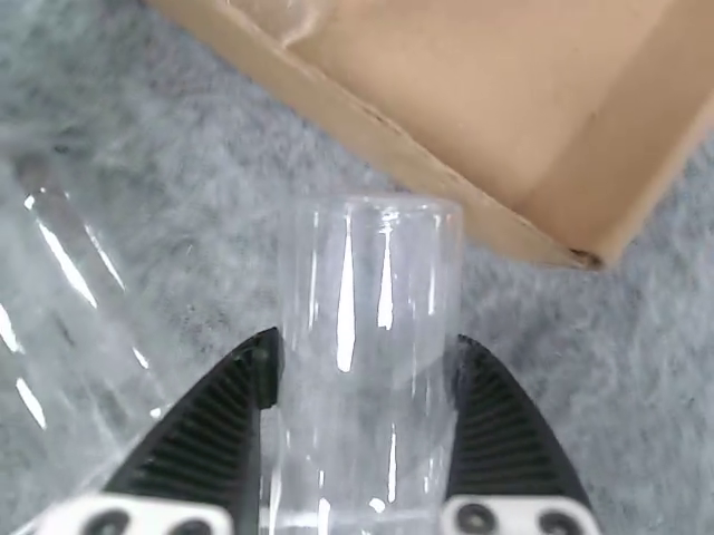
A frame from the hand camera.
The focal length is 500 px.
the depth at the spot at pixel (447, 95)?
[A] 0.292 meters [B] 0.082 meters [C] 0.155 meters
[C]
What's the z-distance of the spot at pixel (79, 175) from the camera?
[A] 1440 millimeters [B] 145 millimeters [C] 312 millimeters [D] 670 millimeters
[B]
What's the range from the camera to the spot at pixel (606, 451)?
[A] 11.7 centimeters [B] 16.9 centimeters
[B]
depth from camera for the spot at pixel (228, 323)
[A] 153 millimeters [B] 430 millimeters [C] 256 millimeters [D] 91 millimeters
[A]
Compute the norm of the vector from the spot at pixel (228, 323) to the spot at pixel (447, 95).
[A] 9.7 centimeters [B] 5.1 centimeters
[A]
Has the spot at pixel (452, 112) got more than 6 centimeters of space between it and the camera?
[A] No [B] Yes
[B]
